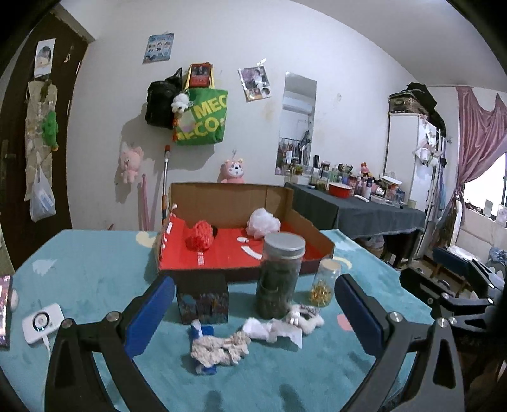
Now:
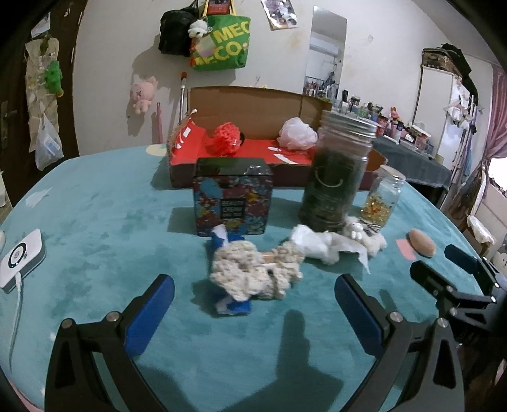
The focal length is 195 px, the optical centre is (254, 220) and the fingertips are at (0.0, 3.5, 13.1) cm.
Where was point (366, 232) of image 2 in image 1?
[304, 316]
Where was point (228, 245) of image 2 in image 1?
[200, 337]
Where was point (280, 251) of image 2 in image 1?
[234, 338]
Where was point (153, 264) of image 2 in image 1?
[154, 343]
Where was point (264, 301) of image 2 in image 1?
[225, 366]
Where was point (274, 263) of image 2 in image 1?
[230, 345]
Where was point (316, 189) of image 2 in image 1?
[261, 293]
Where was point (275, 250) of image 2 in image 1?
[232, 336]
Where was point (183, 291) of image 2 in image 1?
[175, 360]
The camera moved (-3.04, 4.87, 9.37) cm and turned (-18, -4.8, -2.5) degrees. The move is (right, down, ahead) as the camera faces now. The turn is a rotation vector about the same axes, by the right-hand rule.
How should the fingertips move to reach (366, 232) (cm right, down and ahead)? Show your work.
Match in image 1: (304, 316)
Lens distortion: too large to triangulate
Depth ≈ 19.5 cm
Right of the camera ≈ 12.8 cm
Down from the camera ≈ 1.4 cm
Offset = (right, down, depth) - fingertips = (12.8, 1.4, 19.5) - (0.0, 3.5, 13.1) = (12.8, -2.1, 6.4) cm
Between the fingers? no
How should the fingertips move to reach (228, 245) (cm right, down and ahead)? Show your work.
Match in image 1: (200, 337)
Lens distortion: too large to triangulate
Depth ≈ 11.6 cm
Right of the camera = (x - centre x) · depth / focal length = (228 - 254) · 11.6 / 195 = -1.5 cm
Down from the camera = (y - centre y) · depth / focal length = (245 - 220) · 11.6 / 195 = 1.5 cm
Offset = (right, down, depth) - fingertips = (-1.5, 1.5, 11.6) - (0.0, 3.5, 13.1) = (-1.5, -2.0, -1.5) cm
Between the fingers? no
